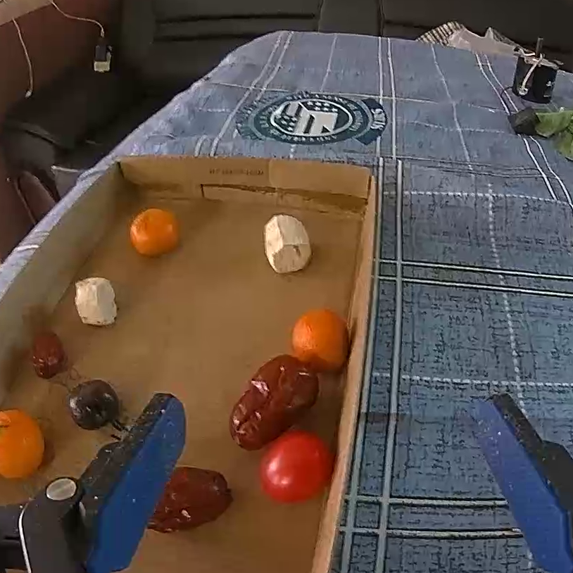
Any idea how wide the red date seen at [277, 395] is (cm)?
3 cm

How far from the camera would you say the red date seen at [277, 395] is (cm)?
18 cm

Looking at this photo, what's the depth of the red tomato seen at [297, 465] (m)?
0.16 m

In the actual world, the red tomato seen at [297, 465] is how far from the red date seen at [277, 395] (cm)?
3 cm

